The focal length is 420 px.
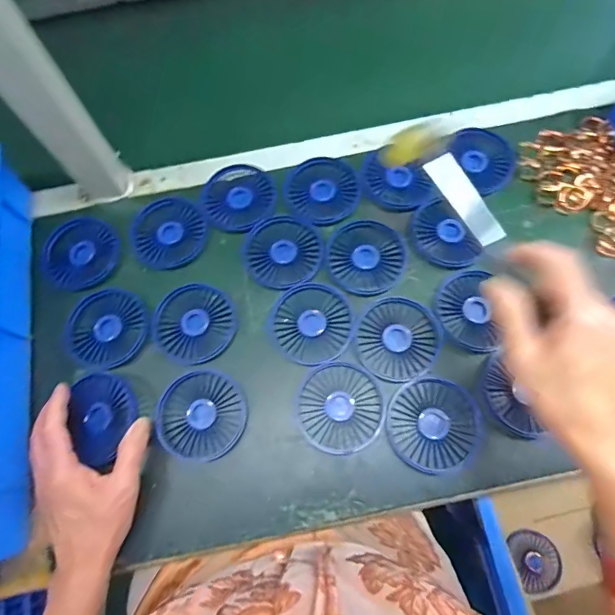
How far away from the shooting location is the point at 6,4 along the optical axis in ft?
1.054

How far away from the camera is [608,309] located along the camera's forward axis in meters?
0.276

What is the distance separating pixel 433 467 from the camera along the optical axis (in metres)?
0.402

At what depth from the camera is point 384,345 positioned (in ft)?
1.416

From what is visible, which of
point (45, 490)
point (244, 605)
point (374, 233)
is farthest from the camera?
point (374, 233)

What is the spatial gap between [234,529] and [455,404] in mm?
242

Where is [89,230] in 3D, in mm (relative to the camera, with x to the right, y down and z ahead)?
(-258, -91, 494)

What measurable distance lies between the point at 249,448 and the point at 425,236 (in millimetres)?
293

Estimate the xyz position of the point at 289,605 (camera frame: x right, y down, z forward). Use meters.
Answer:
(-0.011, 0.173, 0.246)

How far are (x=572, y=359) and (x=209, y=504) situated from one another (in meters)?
0.336

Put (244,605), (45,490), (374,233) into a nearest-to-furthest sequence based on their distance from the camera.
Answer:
1. (244,605)
2. (45,490)
3. (374,233)

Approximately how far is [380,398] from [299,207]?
23.1cm

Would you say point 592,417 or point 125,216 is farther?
point 125,216

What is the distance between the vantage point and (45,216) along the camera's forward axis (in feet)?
1.702

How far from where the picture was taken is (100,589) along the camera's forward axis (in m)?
0.354

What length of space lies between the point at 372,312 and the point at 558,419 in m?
0.206

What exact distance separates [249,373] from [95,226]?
0.261 m

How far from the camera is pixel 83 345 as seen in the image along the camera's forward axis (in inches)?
17.85

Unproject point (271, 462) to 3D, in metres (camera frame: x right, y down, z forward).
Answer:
(-0.035, 0.150, 0.409)

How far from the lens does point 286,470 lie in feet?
1.331

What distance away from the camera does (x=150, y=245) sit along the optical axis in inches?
19.06

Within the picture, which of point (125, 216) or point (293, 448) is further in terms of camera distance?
point (125, 216)

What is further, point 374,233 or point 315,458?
point 374,233
